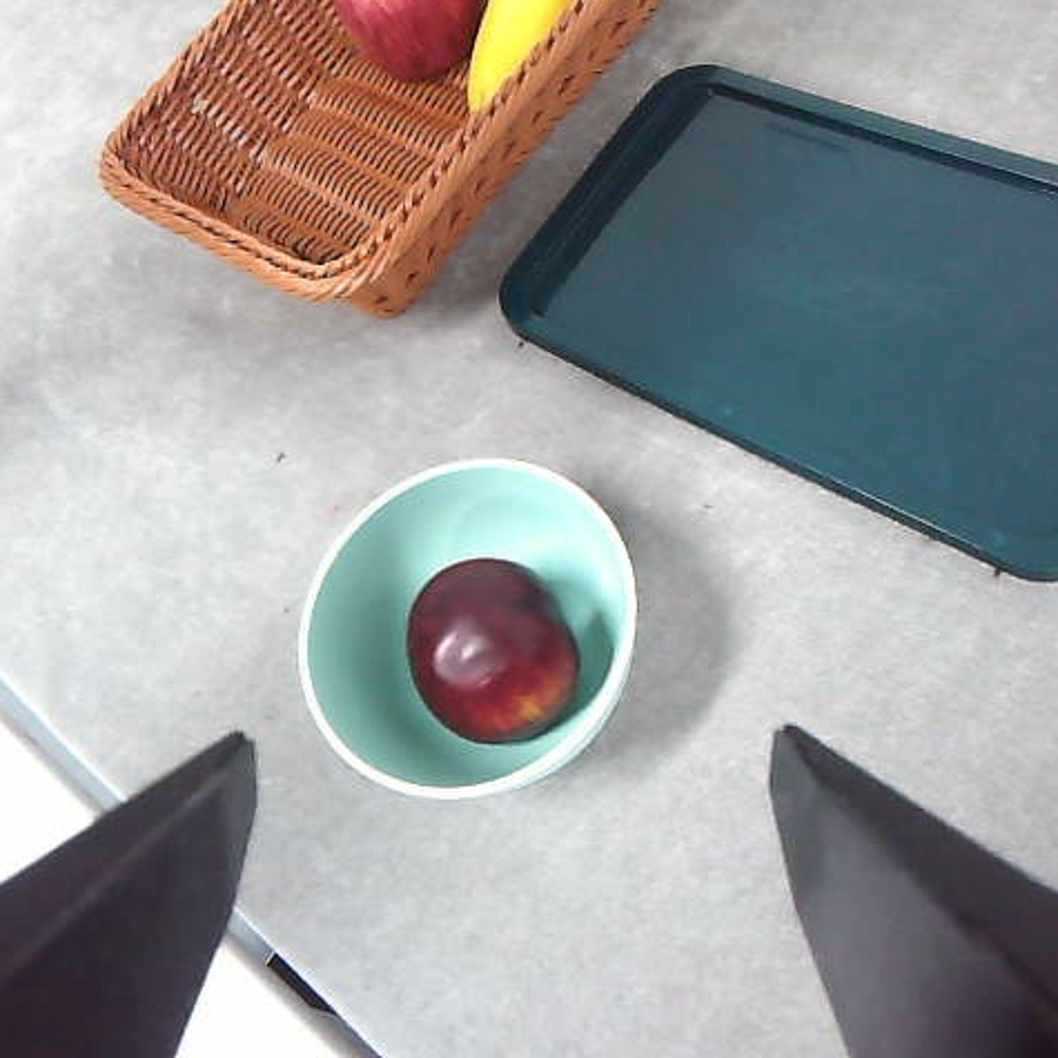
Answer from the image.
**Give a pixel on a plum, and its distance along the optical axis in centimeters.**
(x=488, y=647), 33.4 centimeters

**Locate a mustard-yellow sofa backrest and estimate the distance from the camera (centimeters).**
no mustard-yellow sofa backrest in this image

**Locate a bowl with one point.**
(x=368, y=589)

